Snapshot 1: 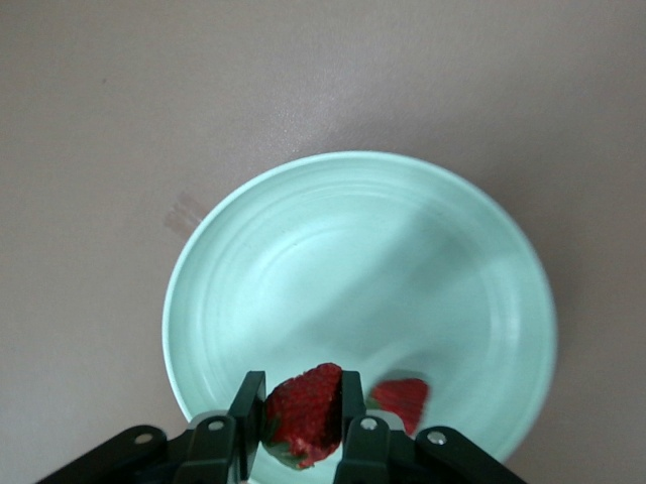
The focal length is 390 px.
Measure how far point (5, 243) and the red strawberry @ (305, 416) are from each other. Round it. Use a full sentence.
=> The red strawberry @ (305, 416) lies at a distance from point (5, 243) of about 21 cm.
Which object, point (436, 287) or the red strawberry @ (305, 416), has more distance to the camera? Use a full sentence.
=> Of point (436, 287) and the red strawberry @ (305, 416), the one farther from the camera is point (436, 287).
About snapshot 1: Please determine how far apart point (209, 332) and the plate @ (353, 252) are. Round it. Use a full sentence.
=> The Euclidean distance from point (209, 332) to the plate @ (353, 252) measures 9 cm.
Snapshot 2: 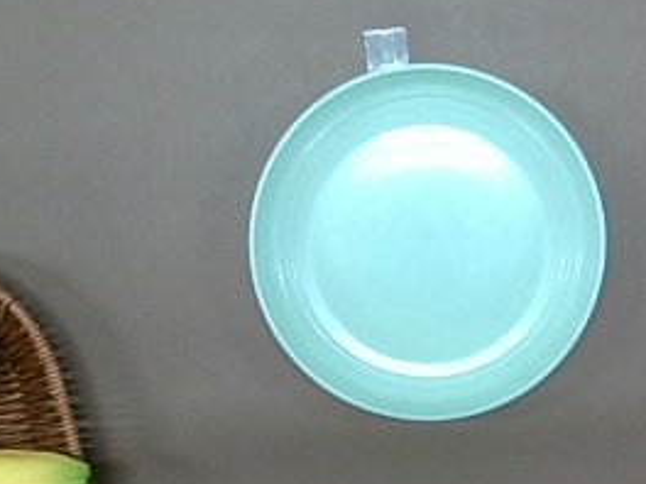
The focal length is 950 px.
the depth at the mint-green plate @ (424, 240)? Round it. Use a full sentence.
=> Seen from the camera, the mint-green plate @ (424, 240) lies at a depth of 55 cm.
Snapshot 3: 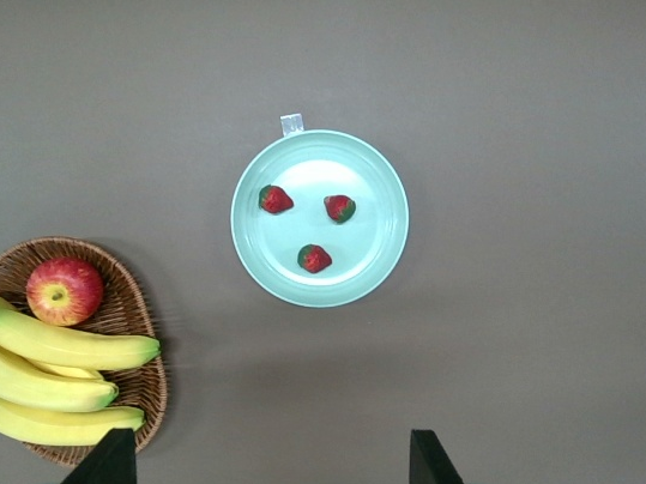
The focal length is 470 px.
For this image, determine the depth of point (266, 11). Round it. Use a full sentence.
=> Looking through the camera, point (266, 11) is about 52 cm away.
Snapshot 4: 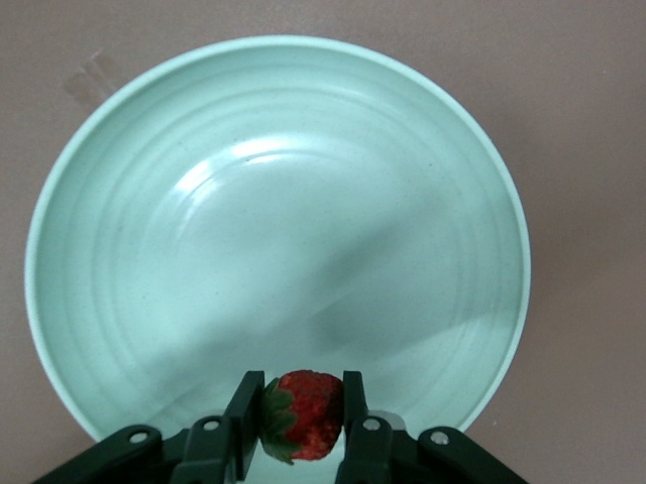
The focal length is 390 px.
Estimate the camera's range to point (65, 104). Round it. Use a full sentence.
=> The photo places point (65, 104) at a depth of 15 cm.
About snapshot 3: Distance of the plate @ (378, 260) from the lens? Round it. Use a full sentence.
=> The camera sees the plate @ (378, 260) at a depth of 53 cm.
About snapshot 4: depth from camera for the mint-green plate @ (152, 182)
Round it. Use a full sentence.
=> The distance between the lens and the mint-green plate @ (152, 182) is 15 cm.
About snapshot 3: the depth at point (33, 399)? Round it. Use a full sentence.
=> Looking through the camera, point (33, 399) is about 46 cm away.
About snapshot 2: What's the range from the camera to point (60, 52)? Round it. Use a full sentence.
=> The distance from the camera to point (60, 52) is 57 cm.
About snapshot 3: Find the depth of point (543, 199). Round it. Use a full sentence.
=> The photo places point (543, 199) at a depth of 55 cm.
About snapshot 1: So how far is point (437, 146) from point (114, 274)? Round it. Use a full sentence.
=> Point (114, 274) lies at a distance from point (437, 146) of about 19 cm.
